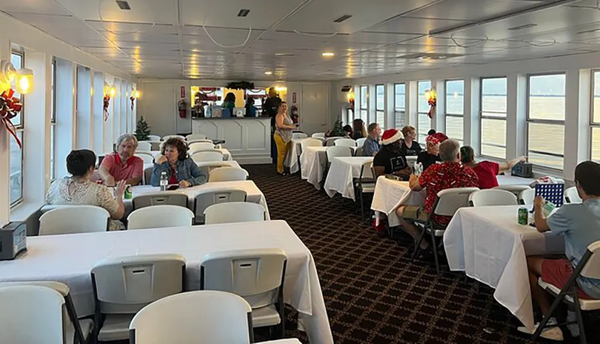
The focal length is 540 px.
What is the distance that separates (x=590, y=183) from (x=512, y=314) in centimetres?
113

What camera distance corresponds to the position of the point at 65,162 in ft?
20.6

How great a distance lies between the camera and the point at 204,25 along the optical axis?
14.2 feet

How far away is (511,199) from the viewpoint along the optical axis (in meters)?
4.39

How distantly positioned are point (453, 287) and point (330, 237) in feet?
6.28

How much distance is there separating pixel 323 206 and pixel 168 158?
10.7ft

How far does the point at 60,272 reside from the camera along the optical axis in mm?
2607

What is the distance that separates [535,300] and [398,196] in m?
2.10

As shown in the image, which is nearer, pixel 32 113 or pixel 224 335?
pixel 224 335

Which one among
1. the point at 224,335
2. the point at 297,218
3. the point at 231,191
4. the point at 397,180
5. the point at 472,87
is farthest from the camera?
the point at 472,87

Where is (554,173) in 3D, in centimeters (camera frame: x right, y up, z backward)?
(346, -2, -728)

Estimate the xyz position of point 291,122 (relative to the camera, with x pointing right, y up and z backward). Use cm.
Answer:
(-19, 107, -1167)

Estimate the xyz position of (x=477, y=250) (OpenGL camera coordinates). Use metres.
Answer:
(1.29, -0.57, -3.88)

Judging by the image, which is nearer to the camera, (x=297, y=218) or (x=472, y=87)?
(x=297, y=218)

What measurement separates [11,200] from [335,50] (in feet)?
12.3

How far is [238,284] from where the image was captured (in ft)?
8.70

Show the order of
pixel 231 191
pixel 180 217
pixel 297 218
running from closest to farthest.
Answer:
pixel 180 217, pixel 231 191, pixel 297 218

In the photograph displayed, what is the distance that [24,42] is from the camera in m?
4.33

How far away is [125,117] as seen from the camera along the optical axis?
1153 cm

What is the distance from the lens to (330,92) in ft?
52.5

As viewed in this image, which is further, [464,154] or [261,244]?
[464,154]

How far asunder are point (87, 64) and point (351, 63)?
3.96 metres

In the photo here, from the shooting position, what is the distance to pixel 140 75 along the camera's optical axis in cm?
1317
